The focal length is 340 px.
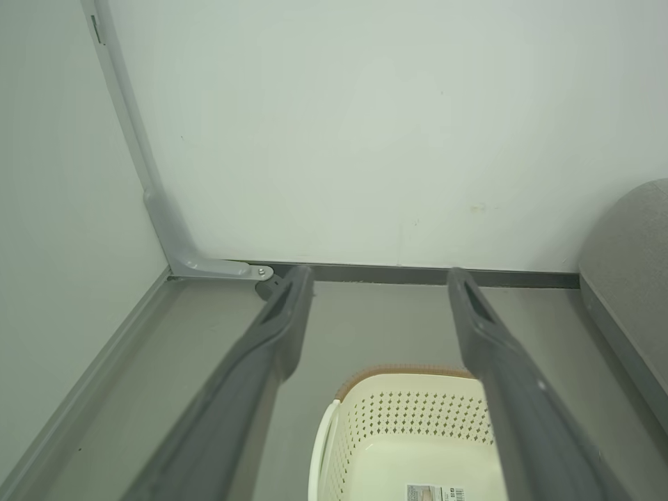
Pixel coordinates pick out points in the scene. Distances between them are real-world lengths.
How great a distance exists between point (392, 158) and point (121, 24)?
1.614ft

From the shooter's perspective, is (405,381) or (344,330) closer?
(405,381)

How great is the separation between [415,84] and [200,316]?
2.077 ft

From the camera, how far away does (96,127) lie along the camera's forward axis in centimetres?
57.6

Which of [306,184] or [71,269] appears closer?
[71,269]

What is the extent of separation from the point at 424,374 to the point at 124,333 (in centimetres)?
54.5

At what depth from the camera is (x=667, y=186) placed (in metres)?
0.50

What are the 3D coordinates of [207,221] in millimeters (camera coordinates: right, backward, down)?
(-275, -784, -63)

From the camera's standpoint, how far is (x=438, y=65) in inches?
21.39

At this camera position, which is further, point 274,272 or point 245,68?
point 274,272

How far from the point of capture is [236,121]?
643 millimetres

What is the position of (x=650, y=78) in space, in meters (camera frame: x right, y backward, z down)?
(0.535, -0.497, -0.298)

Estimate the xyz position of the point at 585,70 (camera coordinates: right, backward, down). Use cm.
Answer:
(41.7, -50.9, -30.3)

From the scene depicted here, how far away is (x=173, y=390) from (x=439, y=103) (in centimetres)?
69.4

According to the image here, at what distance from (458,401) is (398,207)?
39.9 cm

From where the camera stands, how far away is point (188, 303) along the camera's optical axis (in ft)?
2.62

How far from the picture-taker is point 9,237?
445 millimetres

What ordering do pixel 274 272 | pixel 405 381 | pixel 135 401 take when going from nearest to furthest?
1. pixel 405 381
2. pixel 135 401
3. pixel 274 272

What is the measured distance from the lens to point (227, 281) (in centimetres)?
85.6

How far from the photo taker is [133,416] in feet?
1.92

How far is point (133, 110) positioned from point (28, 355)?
0.43 metres

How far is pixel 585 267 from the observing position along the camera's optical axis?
24.82 inches

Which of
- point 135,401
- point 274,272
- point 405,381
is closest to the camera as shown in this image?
point 405,381
